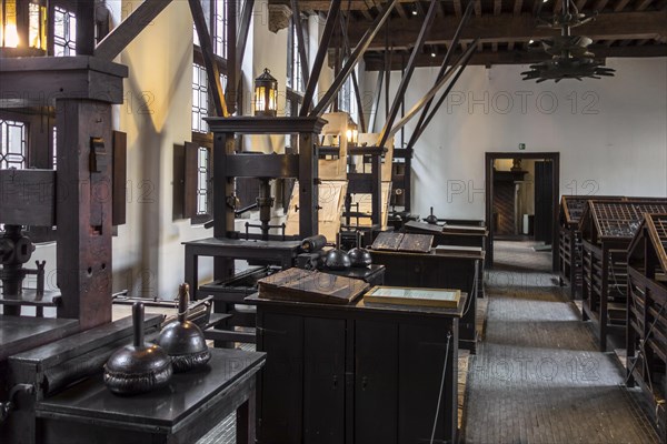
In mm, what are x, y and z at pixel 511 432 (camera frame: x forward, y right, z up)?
(3412, 1023, -1208)

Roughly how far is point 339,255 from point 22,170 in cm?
204

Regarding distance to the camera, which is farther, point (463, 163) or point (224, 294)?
point (463, 163)

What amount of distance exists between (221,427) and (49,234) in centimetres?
188

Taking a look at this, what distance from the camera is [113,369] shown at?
5.06ft

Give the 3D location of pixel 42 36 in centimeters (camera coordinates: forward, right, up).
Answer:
(195, -95, 61)

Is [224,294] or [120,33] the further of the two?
[224,294]

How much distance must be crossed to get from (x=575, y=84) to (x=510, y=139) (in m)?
1.57

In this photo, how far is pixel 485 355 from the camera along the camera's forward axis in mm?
5023

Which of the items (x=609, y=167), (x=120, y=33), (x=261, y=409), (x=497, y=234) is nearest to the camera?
(x=120, y=33)

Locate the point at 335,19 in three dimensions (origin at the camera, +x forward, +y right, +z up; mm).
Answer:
(4922, 14, 1678)

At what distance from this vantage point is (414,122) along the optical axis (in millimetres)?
12086

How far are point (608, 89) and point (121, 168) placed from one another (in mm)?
11339

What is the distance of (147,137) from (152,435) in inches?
159

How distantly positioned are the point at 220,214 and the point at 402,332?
247 cm

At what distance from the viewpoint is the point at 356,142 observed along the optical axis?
26.6ft

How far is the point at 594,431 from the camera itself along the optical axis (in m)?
3.44

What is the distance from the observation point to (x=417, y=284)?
523cm

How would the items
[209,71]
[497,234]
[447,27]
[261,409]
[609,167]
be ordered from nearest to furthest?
[261,409] → [209,71] → [447,27] → [609,167] → [497,234]

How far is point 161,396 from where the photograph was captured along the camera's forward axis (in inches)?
61.0

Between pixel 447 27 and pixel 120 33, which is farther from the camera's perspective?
pixel 447 27

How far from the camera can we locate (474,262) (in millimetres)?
5047

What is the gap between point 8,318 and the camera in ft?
6.20
